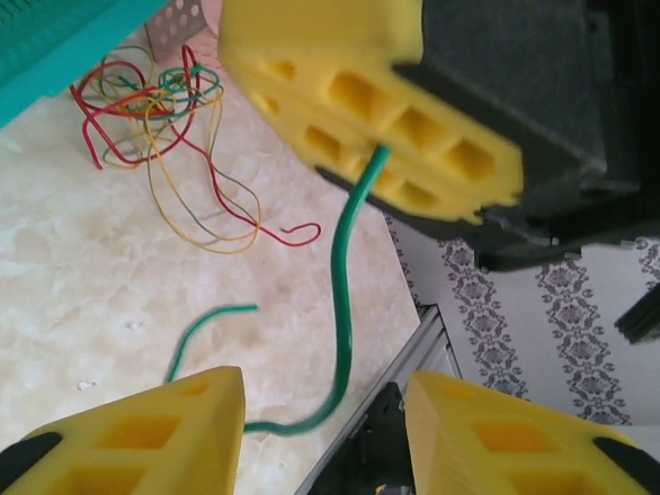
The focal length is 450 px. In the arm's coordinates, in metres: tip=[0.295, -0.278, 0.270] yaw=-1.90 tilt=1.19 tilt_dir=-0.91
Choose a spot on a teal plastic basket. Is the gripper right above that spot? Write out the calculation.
Teal plastic basket: pixel (48, 14)
Spot straight below the gripper: left of the image
Offset right in the image: about -0.021 m, ignoring height (the point only appears right of the landing spot because of the viewpoint)
Offset up in the image: about 0.269 m
Image right, in the arm's axes = (cos(yaw), sin(yaw)) = (cos(-1.90), sin(-1.90)) = (-0.323, -0.946)
Image up, in the arm's axes = (-sin(yaw), cos(yaw)) = (0.946, -0.323)
Move = offset right * image right + offset up * image up = -0.021 * (-0.323, -0.946) + 0.269 * (0.946, -0.323) = (0.261, -0.067) m
New position = tip + move = (0.295, -0.278) + (0.261, -0.067) = (0.556, -0.345) m
Distance to move = sqrt(0.261^2 + (-0.067)^2) = 0.269 m
Lined up (within 0.02 m)? 0.269 >= 0.02, so no
